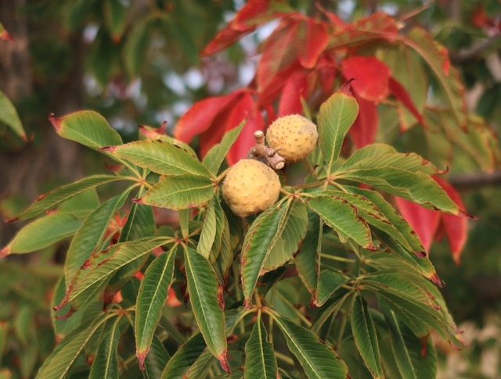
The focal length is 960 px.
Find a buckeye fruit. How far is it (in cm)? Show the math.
Position in the image: (250, 187)
Edge pixels: (226, 202), (275, 172)
Span in pixels = sqrt((275 - 226)^2 + (202 - 172)^2) = 57 px
Actual span ≈ 3.3 cm
Distance = focal length * actual span / span in pixels = 960 * 3.3 / 57 = 55.6 cm
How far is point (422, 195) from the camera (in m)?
0.563
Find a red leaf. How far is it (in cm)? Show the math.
Position in the image: (454, 222)
Edge pixels: (443, 179), (459, 262)
Span in pixels = sqrt((459 - 443)^2 + (262 - 179)^2) = 85 px
Actual span ≈ 7.1 cm
Distance = focal length * actual span / span in pixels = 960 * 7.1 / 85 = 80.2 cm
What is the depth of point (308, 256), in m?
0.561
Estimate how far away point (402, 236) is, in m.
0.525
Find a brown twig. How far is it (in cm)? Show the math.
Position in the image: (266, 152)
Edge pixels: (254, 134), (282, 168)
Span in pixels = sqrt((282 - 254)^2 + (168 - 134)^2) = 44 px
Actual span ≈ 2.7 cm
Distance = focal length * actual span / span in pixels = 960 * 2.7 / 44 = 58.9 cm
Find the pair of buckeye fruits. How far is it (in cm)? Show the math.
Position in the image: (261, 175)
Edge pixels: (231, 209), (306, 119)
Span in pixels = sqrt((306 - 231)^2 + (209 - 119)^2) = 117 px
Actual span ≈ 6.9 cm
Distance = focal length * actual span / span in pixels = 960 * 6.9 / 117 = 56.6 cm
